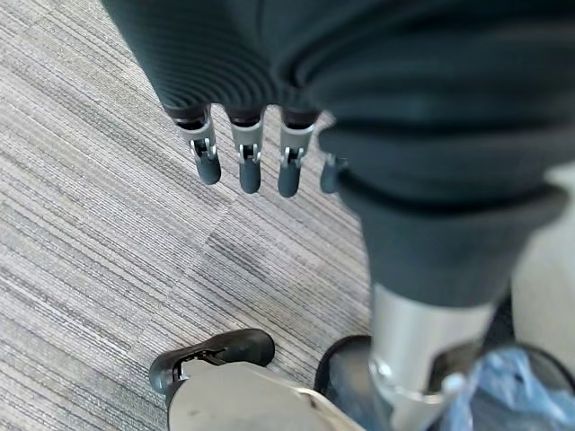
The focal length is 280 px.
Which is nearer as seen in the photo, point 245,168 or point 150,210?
point 245,168

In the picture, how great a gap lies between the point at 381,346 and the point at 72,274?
22.44 inches

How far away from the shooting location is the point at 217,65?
2.84 inches

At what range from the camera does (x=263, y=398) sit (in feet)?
0.677

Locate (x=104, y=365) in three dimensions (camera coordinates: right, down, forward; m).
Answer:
(-0.318, 0.226, 0.475)

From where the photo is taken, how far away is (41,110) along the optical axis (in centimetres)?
51.2

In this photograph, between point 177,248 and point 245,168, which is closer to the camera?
point 245,168

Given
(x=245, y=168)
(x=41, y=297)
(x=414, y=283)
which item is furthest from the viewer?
(x=41, y=297)

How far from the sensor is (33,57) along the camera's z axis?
0.524m

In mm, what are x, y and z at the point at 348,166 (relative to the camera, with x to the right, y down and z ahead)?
(12, -15, 64)

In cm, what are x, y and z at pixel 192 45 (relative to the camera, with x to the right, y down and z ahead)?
(-2.4, -4.4, 6.6)

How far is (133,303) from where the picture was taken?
0.496 m

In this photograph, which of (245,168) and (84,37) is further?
(84,37)

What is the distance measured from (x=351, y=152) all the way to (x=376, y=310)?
4.6cm

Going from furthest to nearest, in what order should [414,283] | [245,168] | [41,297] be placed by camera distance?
[41,297], [245,168], [414,283]

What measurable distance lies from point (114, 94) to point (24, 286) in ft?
1.240

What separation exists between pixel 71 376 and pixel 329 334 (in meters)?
0.444

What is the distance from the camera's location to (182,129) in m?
0.145

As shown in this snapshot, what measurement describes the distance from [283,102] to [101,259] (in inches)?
21.15

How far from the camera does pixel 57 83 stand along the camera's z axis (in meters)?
0.525

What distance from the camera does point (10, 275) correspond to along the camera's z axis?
466 millimetres

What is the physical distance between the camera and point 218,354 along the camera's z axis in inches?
18.51

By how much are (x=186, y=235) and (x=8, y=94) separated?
41.0 cm
